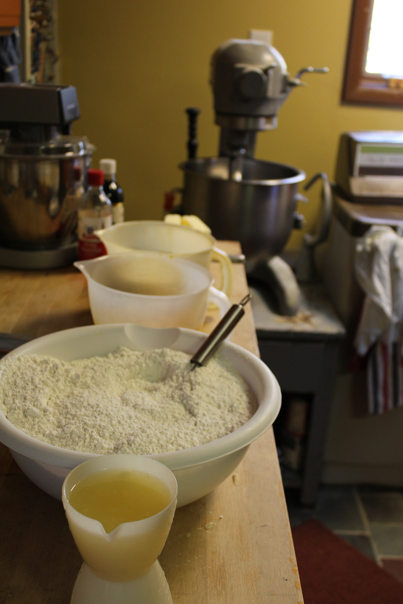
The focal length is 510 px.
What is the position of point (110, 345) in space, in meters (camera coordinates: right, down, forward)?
(-0.12, 0.06, 0.66)

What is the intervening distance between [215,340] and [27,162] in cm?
67

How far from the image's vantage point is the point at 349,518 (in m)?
1.79

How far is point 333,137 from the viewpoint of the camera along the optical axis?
6.84 ft

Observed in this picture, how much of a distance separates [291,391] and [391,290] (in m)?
0.43

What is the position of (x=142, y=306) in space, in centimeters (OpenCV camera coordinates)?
(-9, 1, 75)

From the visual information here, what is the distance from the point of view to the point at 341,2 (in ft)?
6.25

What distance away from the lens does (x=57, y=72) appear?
1954mm

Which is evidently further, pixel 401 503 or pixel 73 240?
pixel 401 503

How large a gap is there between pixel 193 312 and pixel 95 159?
152cm

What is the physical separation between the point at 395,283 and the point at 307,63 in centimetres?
102

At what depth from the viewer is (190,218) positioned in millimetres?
1155

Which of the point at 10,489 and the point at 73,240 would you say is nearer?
the point at 10,489

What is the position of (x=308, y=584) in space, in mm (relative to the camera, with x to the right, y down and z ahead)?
(240, 634, 1152)

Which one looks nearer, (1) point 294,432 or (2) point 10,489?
(2) point 10,489

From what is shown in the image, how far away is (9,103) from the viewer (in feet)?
3.43

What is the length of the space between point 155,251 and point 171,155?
51.5 inches

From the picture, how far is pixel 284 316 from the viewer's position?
1.62 metres

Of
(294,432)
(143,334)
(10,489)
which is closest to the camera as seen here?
(10,489)

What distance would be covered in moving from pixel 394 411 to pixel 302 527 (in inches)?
19.5

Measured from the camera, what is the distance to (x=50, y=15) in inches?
72.3

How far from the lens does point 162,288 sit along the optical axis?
882mm

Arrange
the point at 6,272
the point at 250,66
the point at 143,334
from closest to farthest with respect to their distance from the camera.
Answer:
1. the point at 143,334
2. the point at 6,272
3. the point at 250,66
